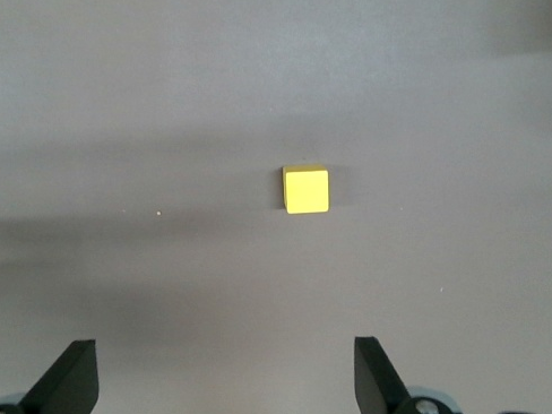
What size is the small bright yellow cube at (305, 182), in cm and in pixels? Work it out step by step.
True size ~ 5.6 cm
Edge pixels: (305, 165), (305, 213)
Apparent size = 213 - 165 = 48 px
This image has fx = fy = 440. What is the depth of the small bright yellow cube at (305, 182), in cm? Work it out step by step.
Distance = focal length * true size / apparent size = 440 * 5.6 / 48 = 51.3 cm
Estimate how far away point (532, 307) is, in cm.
59.6
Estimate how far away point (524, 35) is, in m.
0.519
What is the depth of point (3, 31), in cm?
52.1
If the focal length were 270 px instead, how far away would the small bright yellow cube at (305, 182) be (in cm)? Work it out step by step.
Distance = focal length * true size / apparent size = 270 * 5.6 / 48 = 31.5 cm
